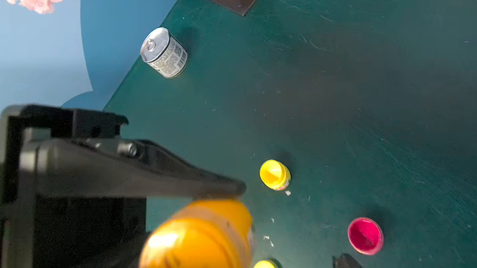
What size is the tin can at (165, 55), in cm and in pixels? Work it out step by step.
Real size: about 9.5 cm
Edges: (147, 37), (181, 71)
Apparent size = sqrt((181 - 147)^2 + (71 - 37)^2) = 48 px
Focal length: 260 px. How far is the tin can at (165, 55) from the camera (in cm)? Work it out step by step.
Depth = focal length * real size / apparent size = 260 * 9.5 / 48 = 51.5 cm
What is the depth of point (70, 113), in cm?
14.6
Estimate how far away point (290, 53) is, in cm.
43.0
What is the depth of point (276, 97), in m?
0.411
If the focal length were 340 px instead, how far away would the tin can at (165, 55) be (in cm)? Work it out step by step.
Depth = focal length * real size / apparent size = 340 * 9.5 / 48 = 67.3 cm
